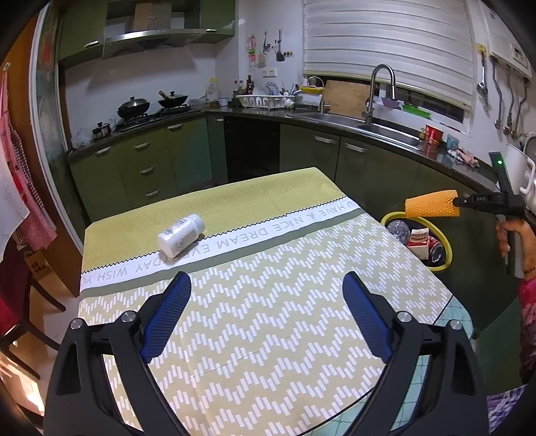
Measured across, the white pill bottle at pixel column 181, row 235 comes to 1.8in.
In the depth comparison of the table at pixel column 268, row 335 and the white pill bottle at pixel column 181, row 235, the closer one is the table.
